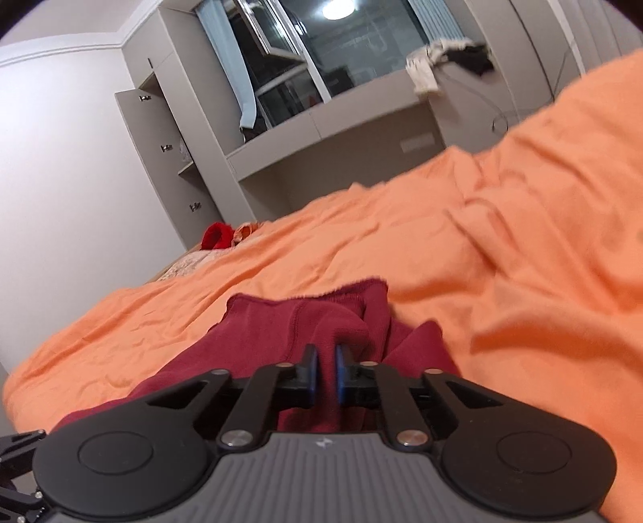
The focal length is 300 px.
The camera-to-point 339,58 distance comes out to 200 centimetres.
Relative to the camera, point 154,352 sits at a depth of 39 centimetres.
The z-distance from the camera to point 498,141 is 130 centimetres.
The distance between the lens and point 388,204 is 49 centimetres.
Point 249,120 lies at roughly 188 centimetres from the camera.
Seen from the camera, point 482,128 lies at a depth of 130 centimetres.
